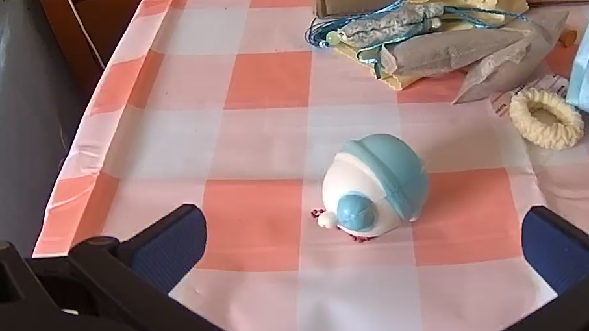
Taking x to grow rightward, would the offset dx = x_centre - x_object for the cream scrunchie seen at column 563, row 129 be negative or positive?
=> Negative.
If the arms must not cross, with one working from the image's left and the other from its right, which object goes to the left arm, the round blue-and-white plush toy seen at column 375, row 182 or the cream scrunchie seen at column 563, row 129?
=> The round blue-and-white plush toy.
